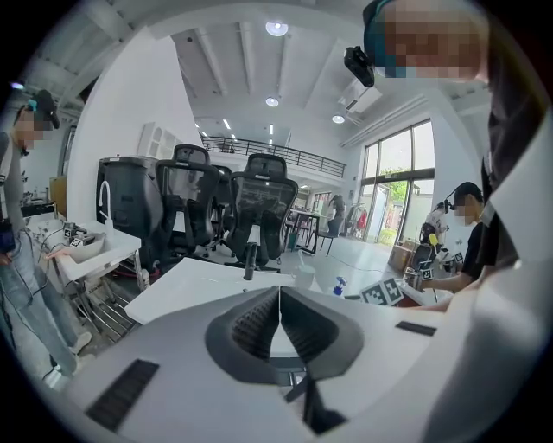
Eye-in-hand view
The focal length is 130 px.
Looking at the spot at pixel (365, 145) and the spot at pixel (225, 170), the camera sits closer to the spot at pixel (225, 170).
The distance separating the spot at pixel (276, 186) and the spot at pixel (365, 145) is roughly 6.1 metres.
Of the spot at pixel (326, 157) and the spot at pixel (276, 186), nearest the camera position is the spot at pixel (276, 186).
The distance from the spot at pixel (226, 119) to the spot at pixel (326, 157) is 5.0 metres.
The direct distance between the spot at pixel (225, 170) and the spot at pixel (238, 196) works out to 0.6 metres.
